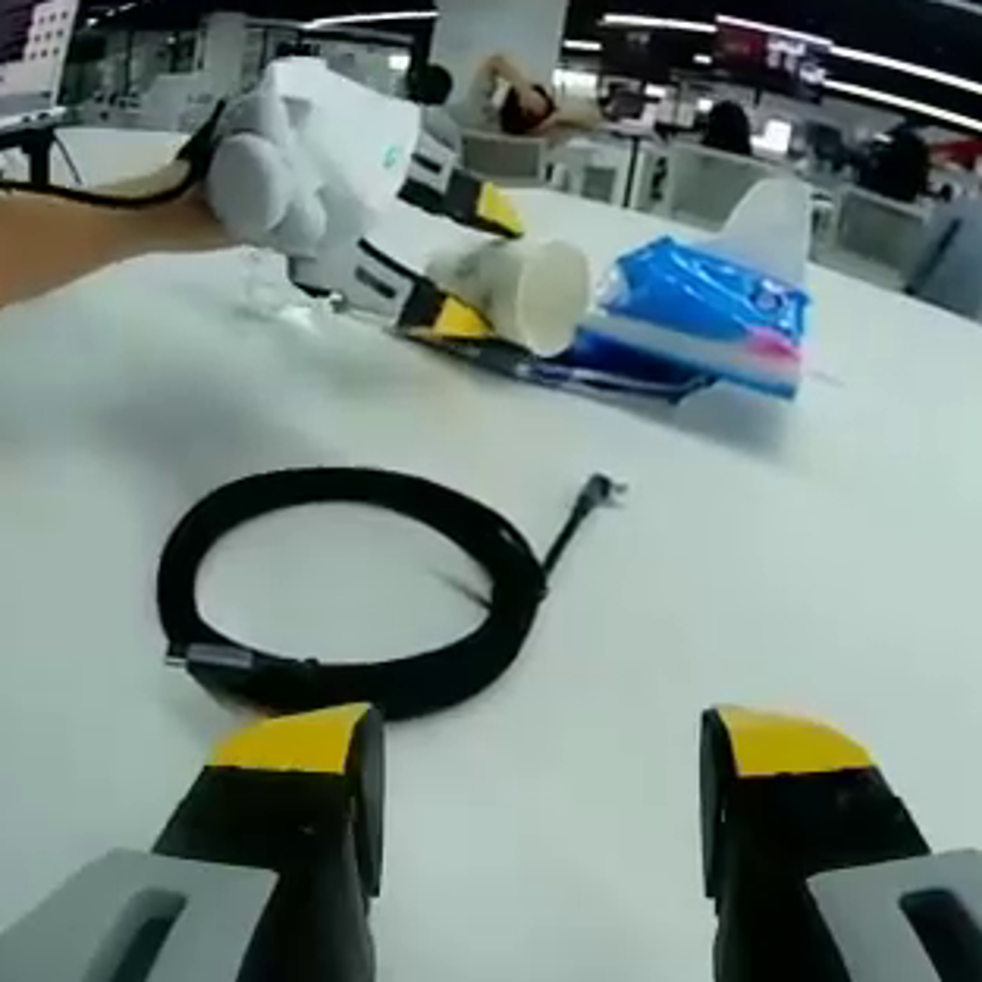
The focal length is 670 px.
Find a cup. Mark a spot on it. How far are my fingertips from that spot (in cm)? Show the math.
Where the fingertips would meet: at (580, 691), depth: about 12.8 cm
Cup: at (525, 283), depth: about 36.8 cm
Forward = object depth - fingertip depth = 36.8 - 12.8 = 24.0 cm
Right of the fingertips: about -1.1 cm
Down from the fingertips: about -13.2 cm
Total distance = sqrt(forward^2 + right^2 + down^2) = sqrt(24.0^2 + (-1.1)^2 + (-13.2)^2) = 27.4 cm
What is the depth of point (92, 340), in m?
0.371
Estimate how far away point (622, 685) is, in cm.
19.4
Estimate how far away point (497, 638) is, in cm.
19.5
